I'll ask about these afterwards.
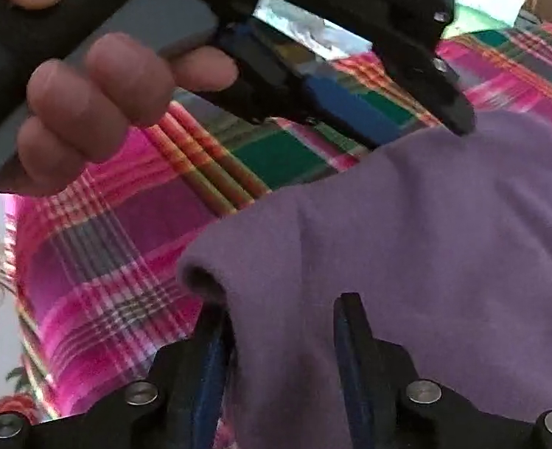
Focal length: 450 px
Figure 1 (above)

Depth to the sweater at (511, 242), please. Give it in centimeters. Around 15.6 centimeters.
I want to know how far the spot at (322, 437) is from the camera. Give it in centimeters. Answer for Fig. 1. Somewhere near 11.5 centimeters.
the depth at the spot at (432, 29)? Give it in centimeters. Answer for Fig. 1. I'd estimate 13.1 centimeters.
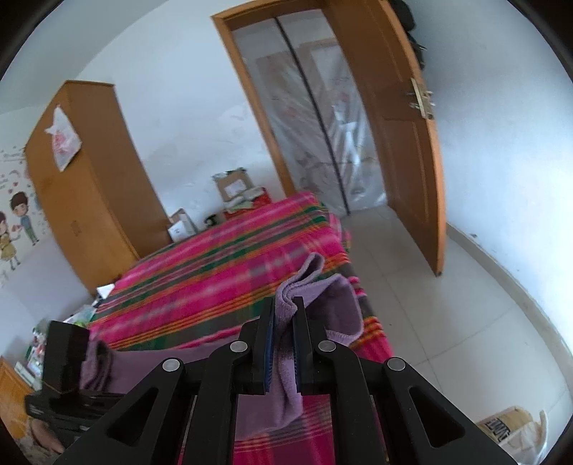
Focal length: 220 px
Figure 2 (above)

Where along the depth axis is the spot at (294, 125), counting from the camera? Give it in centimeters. Close to 160.4 centimeters.
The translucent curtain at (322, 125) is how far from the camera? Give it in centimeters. I'd estimate 160.4 centimeters.
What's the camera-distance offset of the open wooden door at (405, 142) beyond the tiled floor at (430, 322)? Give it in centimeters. It's 16.3 centimeters deeper.
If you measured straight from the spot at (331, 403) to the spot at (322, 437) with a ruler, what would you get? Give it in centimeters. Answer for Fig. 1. Around 1.0 centimeters, point to point.
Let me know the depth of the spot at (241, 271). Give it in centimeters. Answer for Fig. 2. It's 42.5 centimeters away.
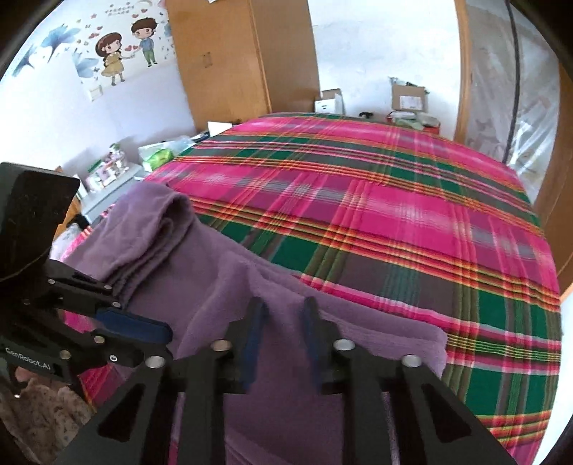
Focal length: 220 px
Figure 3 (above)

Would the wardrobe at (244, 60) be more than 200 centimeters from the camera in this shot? no
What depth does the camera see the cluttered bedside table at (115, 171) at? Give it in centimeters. 92.4 centimeters from the camera.
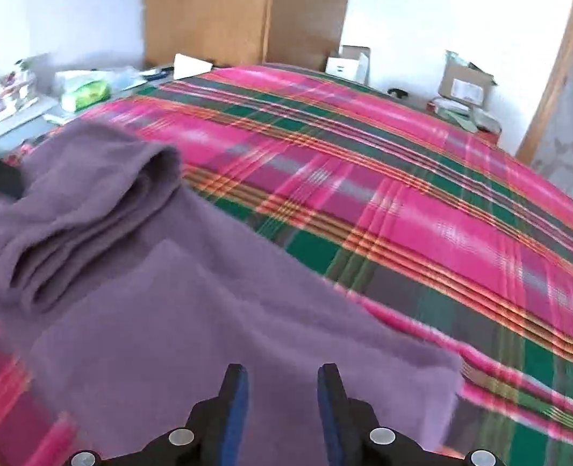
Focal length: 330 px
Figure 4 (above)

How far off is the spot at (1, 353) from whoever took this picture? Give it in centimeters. Roughly 14.8 centimeters.
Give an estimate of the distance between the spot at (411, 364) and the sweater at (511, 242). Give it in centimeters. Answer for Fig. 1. I get 9.2 centimeters.
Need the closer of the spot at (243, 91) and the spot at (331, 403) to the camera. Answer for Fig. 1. The spot at (331, 403) is the nearer one.
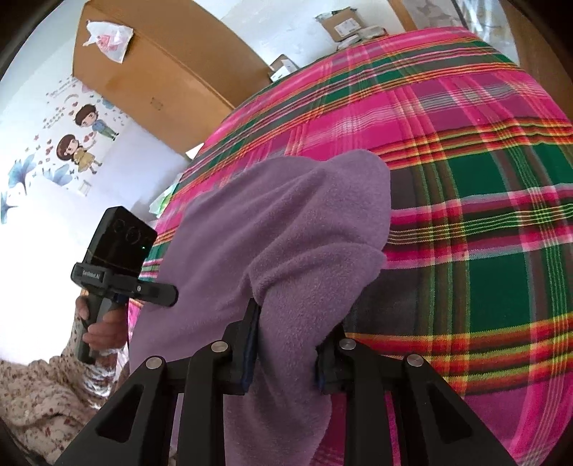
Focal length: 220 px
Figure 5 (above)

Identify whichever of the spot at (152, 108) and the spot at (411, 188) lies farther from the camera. The spot at (152, 108) is farther.
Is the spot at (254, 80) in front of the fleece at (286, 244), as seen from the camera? no
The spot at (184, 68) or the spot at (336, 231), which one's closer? The spot at (336, 231) is the nearer one.
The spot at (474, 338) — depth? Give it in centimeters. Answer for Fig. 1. Approximately 12.9 centimeters.
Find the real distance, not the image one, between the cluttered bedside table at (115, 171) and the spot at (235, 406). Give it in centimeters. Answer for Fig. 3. 133.6 centimeters
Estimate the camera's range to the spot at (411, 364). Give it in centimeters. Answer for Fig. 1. The depth is 9.0 centimeters.
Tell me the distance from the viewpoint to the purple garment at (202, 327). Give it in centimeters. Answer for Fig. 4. Roughly 15.9 centimeters.
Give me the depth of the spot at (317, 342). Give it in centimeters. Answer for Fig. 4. 16.3 centimeters or so.
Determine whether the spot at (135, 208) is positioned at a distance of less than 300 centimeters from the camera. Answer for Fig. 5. yes
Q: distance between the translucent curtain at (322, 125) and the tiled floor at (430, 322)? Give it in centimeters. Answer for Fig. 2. It comes to 159.4 centimeters.
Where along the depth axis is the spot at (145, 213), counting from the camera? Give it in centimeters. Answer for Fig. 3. 23.9 centimeters, roughly.
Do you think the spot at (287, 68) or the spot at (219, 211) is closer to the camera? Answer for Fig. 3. The spot at (219, 211) is the nearer one.
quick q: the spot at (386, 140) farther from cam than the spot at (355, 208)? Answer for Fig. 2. no
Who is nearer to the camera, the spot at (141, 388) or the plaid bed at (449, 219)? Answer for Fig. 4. That would be the spot at (141, 388).
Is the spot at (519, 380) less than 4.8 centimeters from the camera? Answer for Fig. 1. no
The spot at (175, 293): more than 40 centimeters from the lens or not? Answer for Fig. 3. no
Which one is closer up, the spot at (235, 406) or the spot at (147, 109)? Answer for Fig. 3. The closer one is the spot at (235, 406).
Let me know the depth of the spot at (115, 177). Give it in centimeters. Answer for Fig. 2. It's roughly 107.8 centimeters from the lens.
